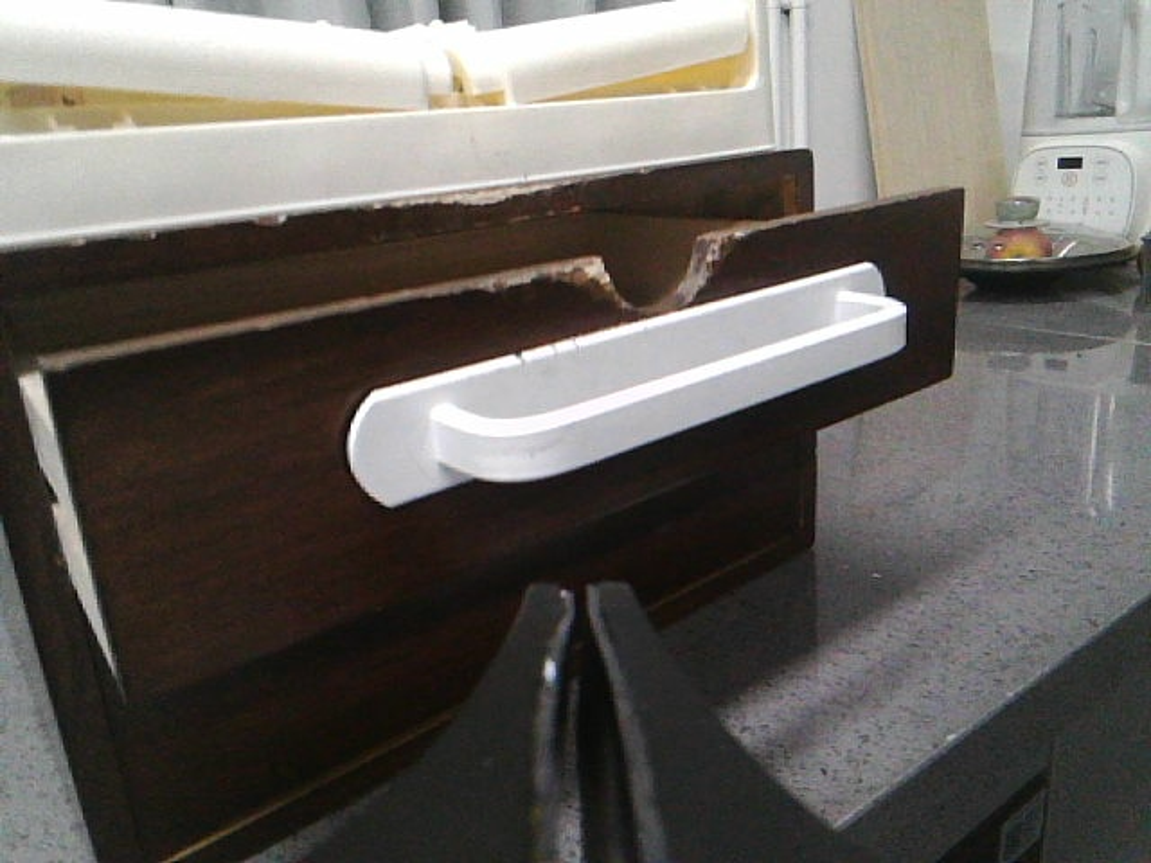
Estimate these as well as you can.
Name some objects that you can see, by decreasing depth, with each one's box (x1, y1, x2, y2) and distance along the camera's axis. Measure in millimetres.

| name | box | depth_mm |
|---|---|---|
| white blender | [1013, 0, 1151, 243] | 1281 |
| red apple | [987, 227, 1052, 259] | 1133 |
| black plate | [960, 225, 1138, 284] | 1113 |
| white paper roll | [446, 0, 754, 102] | 330 |
| white paper roll | [0, 0, 451, 110] | 241 |
| dark wooden drawer box | [0, 153, 962, 861] | 207 |

